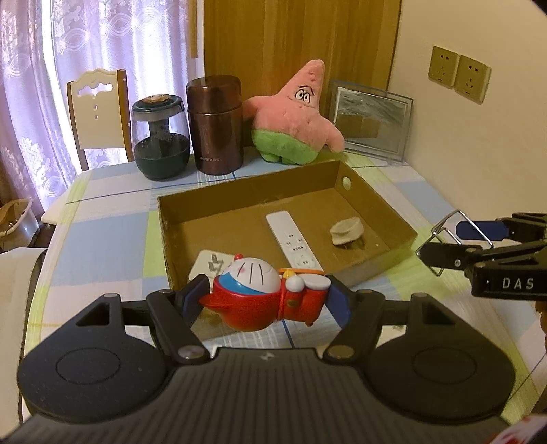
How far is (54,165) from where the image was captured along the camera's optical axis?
45.01 inches

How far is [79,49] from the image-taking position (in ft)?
2.694

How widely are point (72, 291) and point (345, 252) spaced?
42.3 centimetres

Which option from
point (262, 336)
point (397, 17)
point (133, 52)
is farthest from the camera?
point (133, 52)

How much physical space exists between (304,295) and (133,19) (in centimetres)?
145.2

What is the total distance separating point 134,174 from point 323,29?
21.39 inches

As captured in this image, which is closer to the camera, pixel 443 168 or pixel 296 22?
pixel 296 22

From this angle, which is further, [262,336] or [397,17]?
[397,17]

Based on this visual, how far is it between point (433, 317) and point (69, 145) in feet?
5.301

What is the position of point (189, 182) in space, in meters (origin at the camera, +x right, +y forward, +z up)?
(-0.157, 0.502, 0.071)

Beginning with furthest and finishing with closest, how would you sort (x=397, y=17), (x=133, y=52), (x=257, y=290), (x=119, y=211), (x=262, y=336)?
(x=133, y=52) > (x=397, y=17) > (x=119, y=211) > (x=262, y=336) > (x=257, y=290)

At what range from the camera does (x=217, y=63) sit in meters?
0.463

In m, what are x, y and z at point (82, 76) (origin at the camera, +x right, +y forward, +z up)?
(-0.835, 0.801, 0.639)

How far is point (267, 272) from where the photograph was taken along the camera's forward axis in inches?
5.26

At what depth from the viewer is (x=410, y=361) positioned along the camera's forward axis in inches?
1.98

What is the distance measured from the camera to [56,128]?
100.6 centimetres

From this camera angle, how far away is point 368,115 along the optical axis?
22.17 inches

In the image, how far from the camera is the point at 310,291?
126 mm

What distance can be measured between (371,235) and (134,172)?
19.85 inches

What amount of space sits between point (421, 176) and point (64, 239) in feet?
2.644

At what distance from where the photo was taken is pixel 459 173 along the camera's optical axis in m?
0.447

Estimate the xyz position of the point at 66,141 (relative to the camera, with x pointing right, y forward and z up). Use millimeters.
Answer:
(-1127, 1068, 428)
